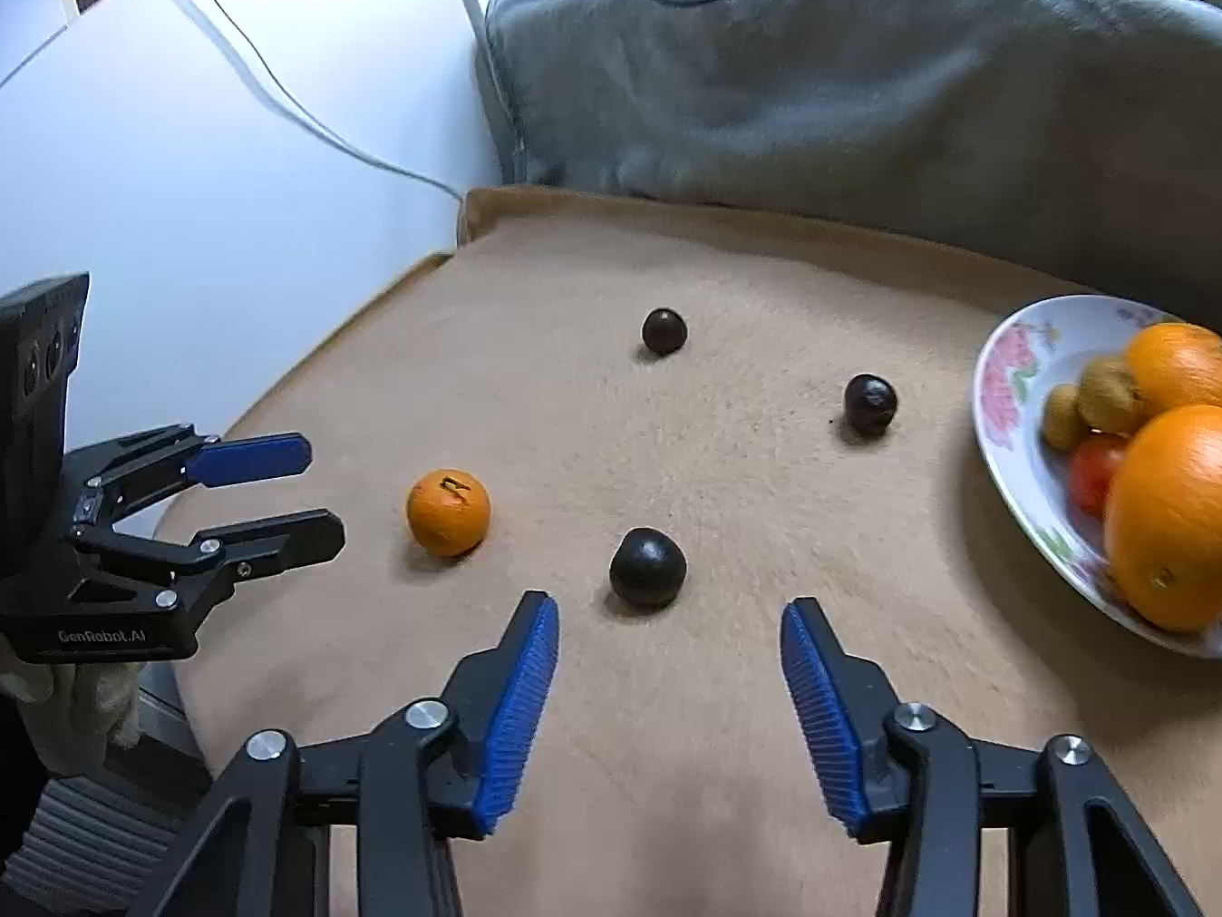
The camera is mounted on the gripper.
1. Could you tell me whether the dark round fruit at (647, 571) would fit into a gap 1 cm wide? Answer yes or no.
no
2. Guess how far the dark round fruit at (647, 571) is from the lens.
around 18.6 cm
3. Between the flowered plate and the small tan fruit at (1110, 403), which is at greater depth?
the flowered plate
